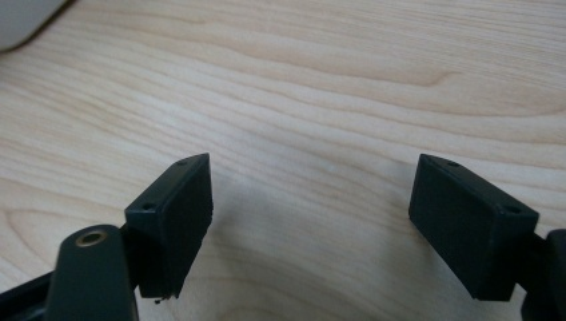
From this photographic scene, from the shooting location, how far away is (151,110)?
5.37 inches

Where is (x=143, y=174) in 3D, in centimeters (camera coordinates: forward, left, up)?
(11.9, 5.7, -0.5)

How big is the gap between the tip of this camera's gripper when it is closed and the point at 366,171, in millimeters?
24

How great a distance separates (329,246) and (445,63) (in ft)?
0.345

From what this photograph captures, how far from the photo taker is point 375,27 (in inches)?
6.05

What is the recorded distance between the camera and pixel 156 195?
0.068 m

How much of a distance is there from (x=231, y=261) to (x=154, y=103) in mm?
85

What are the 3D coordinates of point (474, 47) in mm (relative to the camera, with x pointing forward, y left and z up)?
(142, -95, 56)

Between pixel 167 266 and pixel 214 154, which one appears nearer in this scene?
pixel 167 266

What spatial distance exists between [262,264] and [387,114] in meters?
0.081

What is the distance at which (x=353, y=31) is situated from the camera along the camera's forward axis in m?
0.153

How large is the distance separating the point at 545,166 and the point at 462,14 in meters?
0.093

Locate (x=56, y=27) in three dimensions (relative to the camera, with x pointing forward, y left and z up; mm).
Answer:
(175, 137, 81)

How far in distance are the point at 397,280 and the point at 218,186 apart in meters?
0.072

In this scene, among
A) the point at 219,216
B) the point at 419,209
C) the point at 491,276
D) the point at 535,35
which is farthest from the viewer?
the point at 535,35

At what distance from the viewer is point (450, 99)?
0.416 ft

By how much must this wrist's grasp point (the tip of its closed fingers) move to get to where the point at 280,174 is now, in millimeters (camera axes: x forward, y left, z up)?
(2, 9, 3)

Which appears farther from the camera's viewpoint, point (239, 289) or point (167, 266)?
point (239, 289)

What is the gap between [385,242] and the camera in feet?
0.324

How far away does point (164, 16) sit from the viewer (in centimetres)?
17.2

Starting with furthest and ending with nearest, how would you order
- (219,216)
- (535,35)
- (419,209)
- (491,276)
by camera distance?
(535,35) → (219,216) → (419,209) → (491,276)

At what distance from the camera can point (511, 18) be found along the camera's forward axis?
5.91 inches

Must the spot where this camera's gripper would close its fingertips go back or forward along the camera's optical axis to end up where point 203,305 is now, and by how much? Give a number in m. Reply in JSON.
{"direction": "back", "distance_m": 0.019}

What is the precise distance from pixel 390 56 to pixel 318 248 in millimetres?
100

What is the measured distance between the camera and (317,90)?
13.5 centimetres

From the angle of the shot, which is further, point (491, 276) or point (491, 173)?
point (491, 173)

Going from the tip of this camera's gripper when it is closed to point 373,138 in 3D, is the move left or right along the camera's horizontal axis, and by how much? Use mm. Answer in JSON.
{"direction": "right", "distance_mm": 29}
